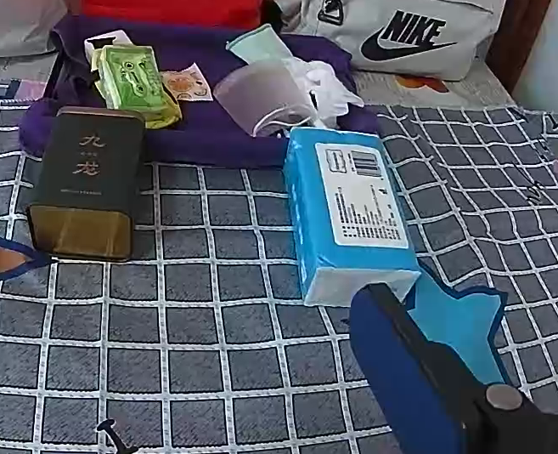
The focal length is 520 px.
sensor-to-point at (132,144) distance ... 40.9 centimeters.
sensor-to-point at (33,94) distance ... 50.9 centimeters.
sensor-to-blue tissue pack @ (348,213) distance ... 41.6 centimeters.
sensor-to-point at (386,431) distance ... 36.3 centimeters.
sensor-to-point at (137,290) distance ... 39.2 centimeters.
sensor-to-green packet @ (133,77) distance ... 46.2 centimeters.
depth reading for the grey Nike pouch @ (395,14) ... 62.5 centimeters.
